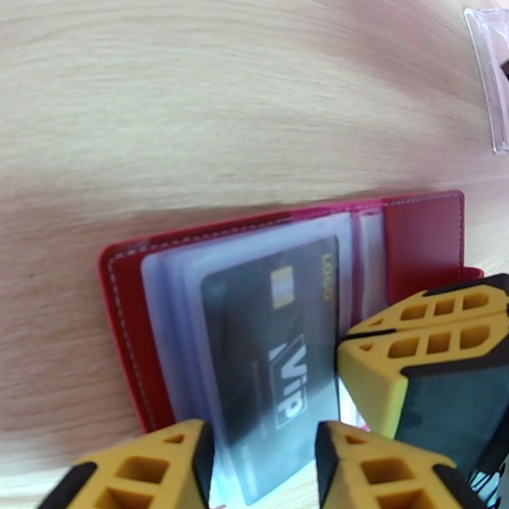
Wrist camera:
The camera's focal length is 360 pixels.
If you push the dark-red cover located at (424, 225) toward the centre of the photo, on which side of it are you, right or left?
right

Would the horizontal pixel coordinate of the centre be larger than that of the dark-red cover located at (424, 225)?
no

